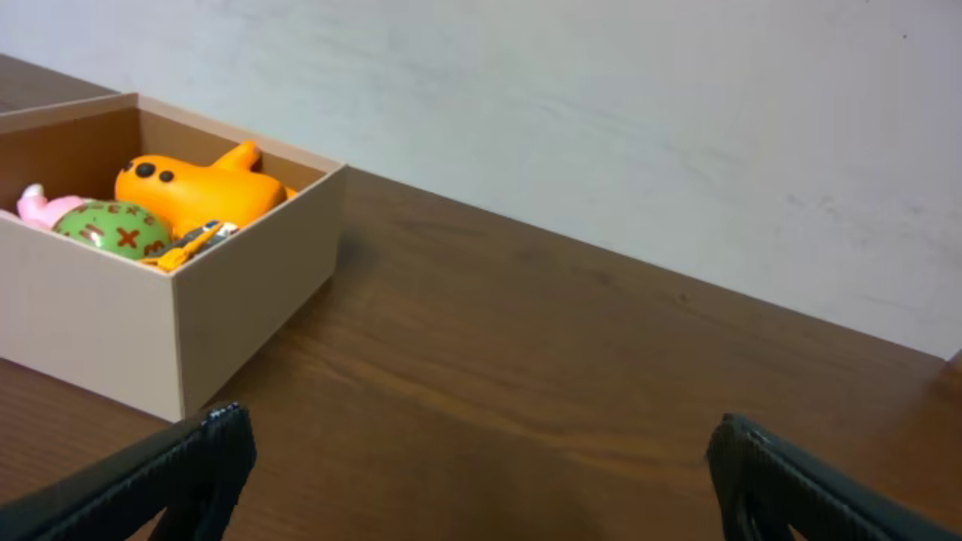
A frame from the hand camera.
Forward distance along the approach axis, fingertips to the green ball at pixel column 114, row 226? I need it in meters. Approx. 0.186 m
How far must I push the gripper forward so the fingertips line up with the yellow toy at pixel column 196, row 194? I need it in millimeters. Approx. 252 mm
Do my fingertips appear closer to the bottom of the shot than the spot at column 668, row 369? Yes
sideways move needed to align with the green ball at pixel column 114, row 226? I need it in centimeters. Left: 20.7 cm
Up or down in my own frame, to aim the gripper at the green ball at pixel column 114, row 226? Down
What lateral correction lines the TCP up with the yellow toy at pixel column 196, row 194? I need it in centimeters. Left: 19.5 cm
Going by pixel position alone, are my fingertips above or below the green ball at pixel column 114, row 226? Below
